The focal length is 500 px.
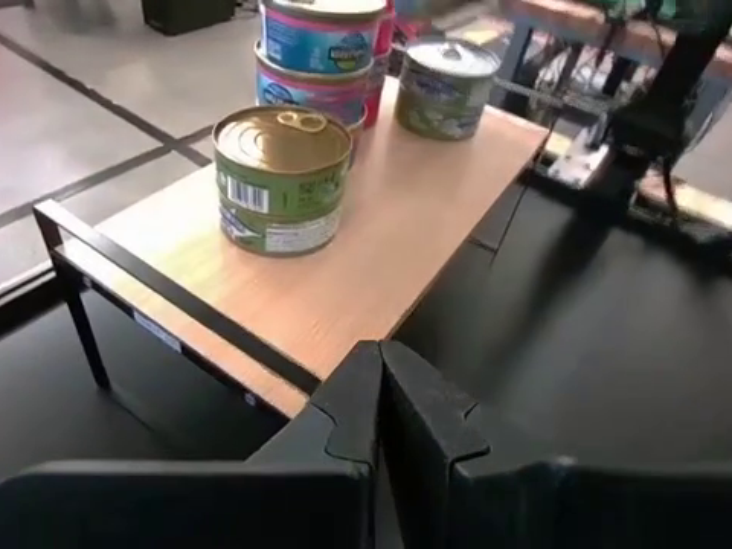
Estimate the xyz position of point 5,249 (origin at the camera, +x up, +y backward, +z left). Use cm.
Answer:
(8.4, -155.8, 119.7)

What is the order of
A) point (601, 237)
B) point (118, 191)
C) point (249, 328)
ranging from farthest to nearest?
point (118, 191) > point (601, 237) > point (249, 328)

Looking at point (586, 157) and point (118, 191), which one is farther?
point (118, 191)

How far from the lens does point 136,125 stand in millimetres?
2251

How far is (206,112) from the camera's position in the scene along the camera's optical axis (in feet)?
8.094

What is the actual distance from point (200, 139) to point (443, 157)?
204.5cm

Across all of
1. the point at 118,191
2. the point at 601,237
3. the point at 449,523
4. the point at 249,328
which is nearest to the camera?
the point at 449,523

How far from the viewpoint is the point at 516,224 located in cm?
64.7

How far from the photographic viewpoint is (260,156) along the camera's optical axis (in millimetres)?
284

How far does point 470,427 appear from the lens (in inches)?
2.66

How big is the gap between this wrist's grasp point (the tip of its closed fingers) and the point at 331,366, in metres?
0.158

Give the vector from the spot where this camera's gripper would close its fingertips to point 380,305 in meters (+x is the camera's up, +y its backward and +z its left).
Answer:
(0.001, -0.193, -0.005)

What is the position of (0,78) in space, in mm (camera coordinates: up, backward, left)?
(997, -2386, 1856)

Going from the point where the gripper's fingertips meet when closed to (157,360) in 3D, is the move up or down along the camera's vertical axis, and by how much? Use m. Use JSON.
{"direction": "down", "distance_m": 0.055}

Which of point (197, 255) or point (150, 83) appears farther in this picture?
point (150, 83)

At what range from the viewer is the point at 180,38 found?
121.57 inches

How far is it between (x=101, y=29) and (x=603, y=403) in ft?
11.812

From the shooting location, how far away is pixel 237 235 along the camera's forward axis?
312 mm

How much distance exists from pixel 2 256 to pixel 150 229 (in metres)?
1.607

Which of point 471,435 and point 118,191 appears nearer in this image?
point 471,435

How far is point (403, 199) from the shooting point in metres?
0.389

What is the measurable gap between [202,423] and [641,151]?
1.951 feet

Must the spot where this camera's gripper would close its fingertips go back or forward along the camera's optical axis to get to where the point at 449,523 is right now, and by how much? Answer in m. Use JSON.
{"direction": "back", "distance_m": 0.047}

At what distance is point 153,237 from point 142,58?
3.024m

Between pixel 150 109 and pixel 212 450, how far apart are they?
2.439 m

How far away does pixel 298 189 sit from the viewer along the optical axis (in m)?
0.285

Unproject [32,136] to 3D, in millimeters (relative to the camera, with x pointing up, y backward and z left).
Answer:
(604, -2065, 1458)
